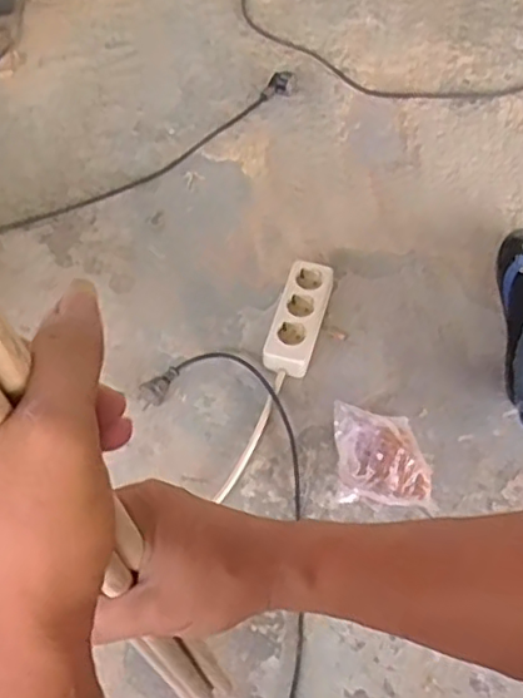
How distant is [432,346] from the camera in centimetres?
94.8

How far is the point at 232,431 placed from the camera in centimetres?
89.5

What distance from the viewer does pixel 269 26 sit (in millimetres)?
1355

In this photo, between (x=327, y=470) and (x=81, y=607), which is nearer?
(x=81, y=607)

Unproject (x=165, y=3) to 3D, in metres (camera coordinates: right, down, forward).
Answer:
(-0.179, -0.650, 1.414)

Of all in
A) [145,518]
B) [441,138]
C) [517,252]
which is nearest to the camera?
[145,518]

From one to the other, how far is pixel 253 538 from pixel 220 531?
0.018 m

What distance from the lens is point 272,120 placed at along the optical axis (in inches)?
47.42

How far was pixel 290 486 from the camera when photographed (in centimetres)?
85.7

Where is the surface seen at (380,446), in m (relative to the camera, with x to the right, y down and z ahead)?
(0.138, 0.113, 0.826)

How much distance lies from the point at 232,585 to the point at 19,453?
0.187 meters

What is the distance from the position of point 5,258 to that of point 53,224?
0.277 ft

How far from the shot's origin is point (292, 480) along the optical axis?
0.862 m

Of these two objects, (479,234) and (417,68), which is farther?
(417,68)

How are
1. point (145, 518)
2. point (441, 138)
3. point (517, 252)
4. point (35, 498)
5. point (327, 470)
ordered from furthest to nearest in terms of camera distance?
point (441, 138) > point (517, 252) > point (327, 470) > point (145, 518) > point (35, 498)

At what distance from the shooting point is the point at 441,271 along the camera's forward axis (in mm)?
1008

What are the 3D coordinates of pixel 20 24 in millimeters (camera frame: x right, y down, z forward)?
(-435, -585, 1368)

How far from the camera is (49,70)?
1306mm

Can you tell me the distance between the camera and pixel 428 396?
2.978 ft

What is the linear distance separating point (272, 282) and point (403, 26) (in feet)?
2.171

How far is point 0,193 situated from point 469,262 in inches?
27.73

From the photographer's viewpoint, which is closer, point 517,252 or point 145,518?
point 145,518

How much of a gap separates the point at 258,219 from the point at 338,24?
52.4 cm
